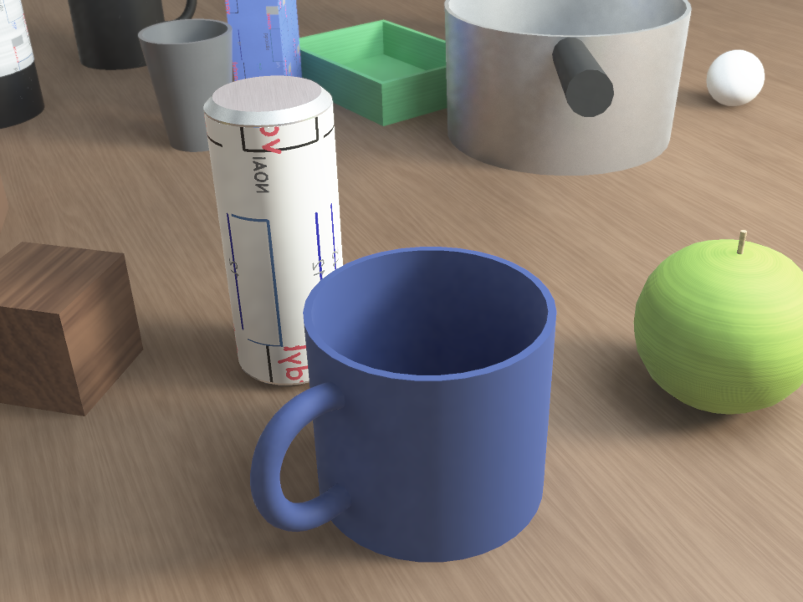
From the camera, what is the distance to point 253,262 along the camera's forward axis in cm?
39.8

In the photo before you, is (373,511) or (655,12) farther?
(655,12)

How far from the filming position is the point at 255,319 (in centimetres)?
41.4

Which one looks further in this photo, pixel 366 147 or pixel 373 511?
pixel 366 147

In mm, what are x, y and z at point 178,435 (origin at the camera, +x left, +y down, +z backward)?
(97, 59, -407)

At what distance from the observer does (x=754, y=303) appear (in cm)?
36.9

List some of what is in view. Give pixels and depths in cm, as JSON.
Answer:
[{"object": "cube", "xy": [63, 326], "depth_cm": 39.6}, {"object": "ball", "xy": [735, 78], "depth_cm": 71.2}]

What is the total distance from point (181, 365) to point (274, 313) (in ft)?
0.23

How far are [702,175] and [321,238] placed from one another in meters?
0.34

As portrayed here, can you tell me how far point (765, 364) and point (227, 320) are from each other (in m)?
0.26

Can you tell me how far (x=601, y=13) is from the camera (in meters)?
0.73

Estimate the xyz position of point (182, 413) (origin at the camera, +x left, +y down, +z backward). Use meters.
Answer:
(0.099, 0.051, -0.420)

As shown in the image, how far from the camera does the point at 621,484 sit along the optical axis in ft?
1.23

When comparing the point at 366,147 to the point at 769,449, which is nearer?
the point at 769,449

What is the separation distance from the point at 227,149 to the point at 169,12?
730 mm

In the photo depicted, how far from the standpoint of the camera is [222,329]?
479 millimetres

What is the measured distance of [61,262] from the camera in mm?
429

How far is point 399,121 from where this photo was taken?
72.8 cm
